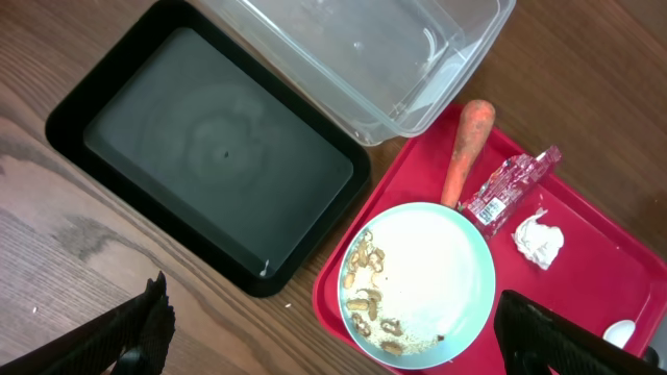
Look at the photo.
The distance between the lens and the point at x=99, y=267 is fourteen inches.
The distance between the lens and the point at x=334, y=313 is fifteen inches.
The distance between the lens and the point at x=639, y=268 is eighteen inches.
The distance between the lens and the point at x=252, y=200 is fifteen inches.
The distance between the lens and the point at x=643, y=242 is eighteen inches.
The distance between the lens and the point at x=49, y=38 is fourteen inches.
